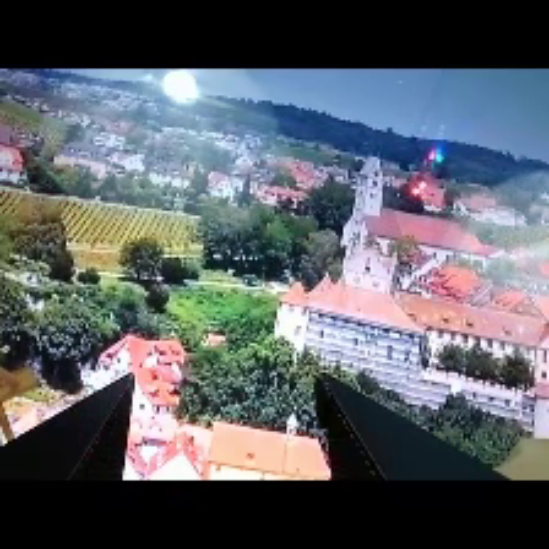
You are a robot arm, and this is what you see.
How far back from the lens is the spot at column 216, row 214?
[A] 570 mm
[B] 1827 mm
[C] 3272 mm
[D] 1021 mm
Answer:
[A] 570 mm
